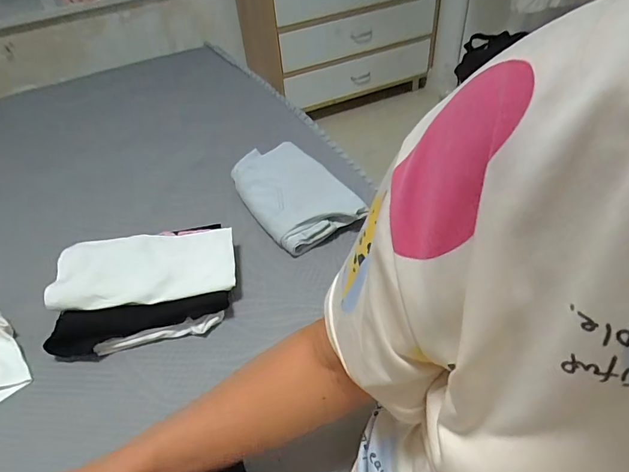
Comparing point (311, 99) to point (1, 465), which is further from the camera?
point (311, 99)

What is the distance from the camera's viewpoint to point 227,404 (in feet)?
1.26

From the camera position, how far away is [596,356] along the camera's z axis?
18.1cm

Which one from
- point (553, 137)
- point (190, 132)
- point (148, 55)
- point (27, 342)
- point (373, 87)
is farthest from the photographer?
point (373, 87)

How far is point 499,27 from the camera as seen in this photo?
2.00 m

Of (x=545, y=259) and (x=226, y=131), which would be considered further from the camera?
(x=226, y=131)

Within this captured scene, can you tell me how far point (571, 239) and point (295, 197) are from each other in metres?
0.62

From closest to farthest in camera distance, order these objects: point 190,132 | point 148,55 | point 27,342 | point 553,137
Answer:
point 553,137 < point 27,342 < point 190,132 < point 148,55

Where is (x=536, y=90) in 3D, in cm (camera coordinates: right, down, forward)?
(9.0, -5.9, 17.4)

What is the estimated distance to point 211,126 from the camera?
1105 millimetres

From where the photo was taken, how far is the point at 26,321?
2.201ft

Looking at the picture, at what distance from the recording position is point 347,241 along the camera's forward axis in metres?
0.76

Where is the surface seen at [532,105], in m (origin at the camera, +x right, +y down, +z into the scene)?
(0.088, -0.053, 0.174)

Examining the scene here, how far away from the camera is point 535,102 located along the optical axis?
174 millimetres

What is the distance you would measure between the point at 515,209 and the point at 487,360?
7.9 cm

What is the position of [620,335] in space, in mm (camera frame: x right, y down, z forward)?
(123, 40, 172)

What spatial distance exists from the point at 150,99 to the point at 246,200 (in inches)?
22.30

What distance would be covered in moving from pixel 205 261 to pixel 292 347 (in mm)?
304

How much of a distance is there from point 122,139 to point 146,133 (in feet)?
0.24

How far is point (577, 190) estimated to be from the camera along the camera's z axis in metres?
0.17

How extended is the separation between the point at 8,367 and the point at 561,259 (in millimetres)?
710

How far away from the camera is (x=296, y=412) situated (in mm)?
381

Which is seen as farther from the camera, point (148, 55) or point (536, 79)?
point (148, 55)
